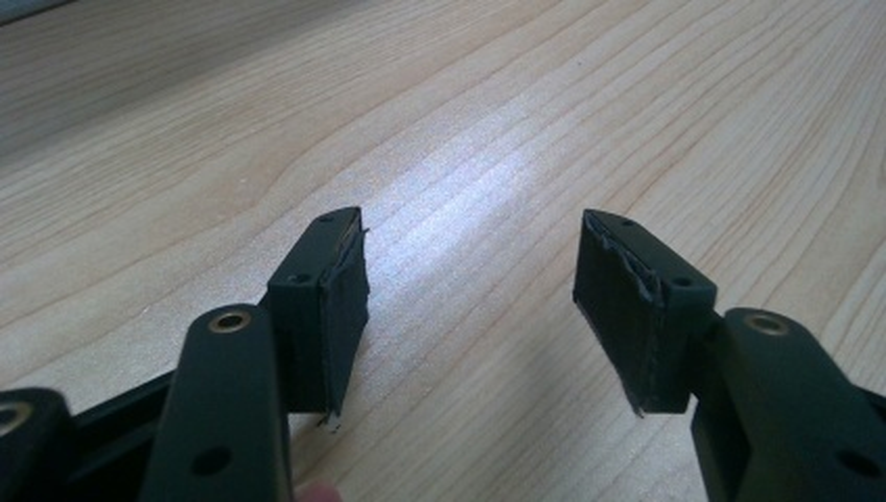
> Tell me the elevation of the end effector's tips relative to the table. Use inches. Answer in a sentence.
To bring its tips level with the table, the hand must descend 0.7 inches.
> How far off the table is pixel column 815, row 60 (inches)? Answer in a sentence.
Measured up from the table, pixel column 815, row 60 is at 0.0 inches.
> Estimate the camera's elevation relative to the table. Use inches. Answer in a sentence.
The lens's height over the table is 4.4 inches.
